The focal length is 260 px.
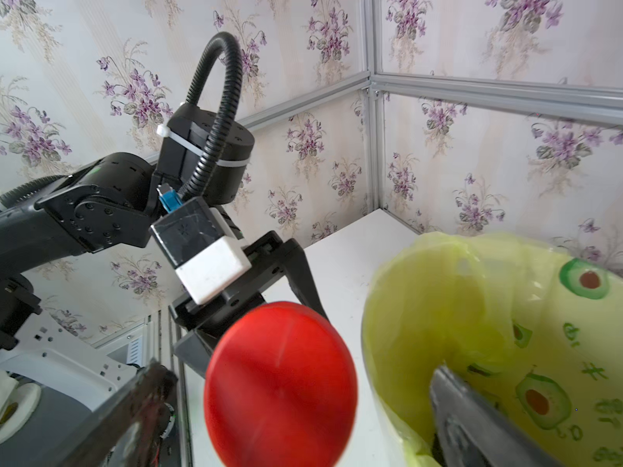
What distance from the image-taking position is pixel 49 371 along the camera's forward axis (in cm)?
33.2

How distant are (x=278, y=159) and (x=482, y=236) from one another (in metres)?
0.524

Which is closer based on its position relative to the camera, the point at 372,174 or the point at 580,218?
the point at 580,218

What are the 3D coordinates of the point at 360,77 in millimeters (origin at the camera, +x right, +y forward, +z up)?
(127, 698, 383)

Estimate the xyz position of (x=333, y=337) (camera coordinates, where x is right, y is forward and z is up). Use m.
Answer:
(0.009, 0.112, -0.041)

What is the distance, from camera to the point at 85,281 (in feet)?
2.033

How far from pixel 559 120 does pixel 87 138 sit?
0.853 m

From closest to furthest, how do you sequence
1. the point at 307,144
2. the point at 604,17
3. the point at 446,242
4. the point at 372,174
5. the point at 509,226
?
1. the point at 446,242
2. the point at 604,17
3. the point at 509,226
4. the point at 307,144
5. the point at 372,174

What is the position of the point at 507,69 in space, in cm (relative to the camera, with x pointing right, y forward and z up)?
(33.8, 47.7, 26.6)

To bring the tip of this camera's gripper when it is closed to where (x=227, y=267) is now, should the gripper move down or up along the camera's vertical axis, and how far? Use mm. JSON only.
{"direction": "up", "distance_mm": 34}

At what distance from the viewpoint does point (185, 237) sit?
0.432 ft

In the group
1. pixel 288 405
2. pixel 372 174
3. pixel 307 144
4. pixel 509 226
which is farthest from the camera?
pixel 372 174

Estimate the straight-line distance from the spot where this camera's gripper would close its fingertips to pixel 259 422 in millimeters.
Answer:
23

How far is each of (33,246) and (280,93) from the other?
565 millimetres

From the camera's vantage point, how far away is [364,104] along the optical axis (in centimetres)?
75.9

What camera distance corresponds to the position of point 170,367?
60.9 cm

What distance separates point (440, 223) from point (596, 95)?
38.5cm

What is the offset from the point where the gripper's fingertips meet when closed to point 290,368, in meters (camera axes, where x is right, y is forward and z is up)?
(-0.003, 0.011, -0.001)

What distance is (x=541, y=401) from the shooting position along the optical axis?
1.146 ft

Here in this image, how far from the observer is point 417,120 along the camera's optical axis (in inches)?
26.44

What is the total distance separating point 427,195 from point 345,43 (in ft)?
1.394

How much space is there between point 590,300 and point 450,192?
419mm

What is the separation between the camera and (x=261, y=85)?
0.613m

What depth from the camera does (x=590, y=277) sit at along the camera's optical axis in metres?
0.285

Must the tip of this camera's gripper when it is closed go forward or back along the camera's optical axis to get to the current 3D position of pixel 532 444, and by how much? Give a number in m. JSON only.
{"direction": "back", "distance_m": 0.032}

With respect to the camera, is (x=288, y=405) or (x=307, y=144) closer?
(x=288, y=405)

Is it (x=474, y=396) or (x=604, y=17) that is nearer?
(x=474, y=396)
